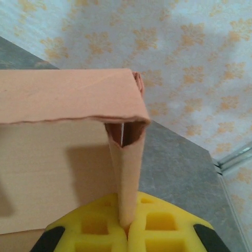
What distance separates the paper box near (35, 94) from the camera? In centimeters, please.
I'd say 6.1 cm.
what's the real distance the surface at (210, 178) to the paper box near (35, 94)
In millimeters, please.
Just about 594 mm.
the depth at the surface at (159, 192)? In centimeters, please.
It's 40.8 cm away.
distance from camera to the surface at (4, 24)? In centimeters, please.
38.6 cm or so.
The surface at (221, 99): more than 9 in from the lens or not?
yes
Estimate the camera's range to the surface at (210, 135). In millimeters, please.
About 621 mm.
